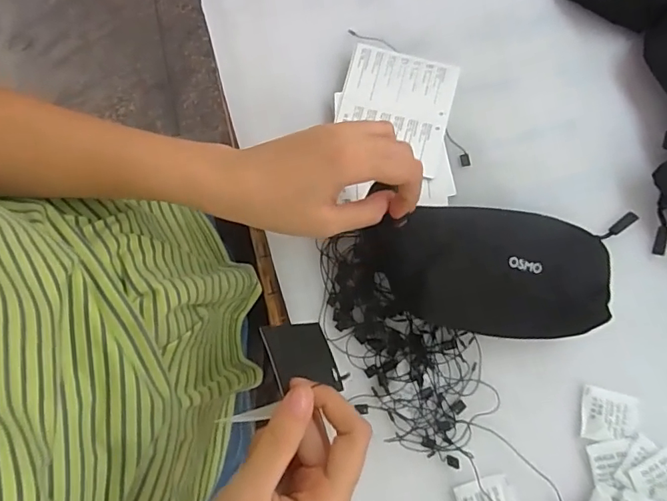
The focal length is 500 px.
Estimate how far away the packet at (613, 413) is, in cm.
38.0
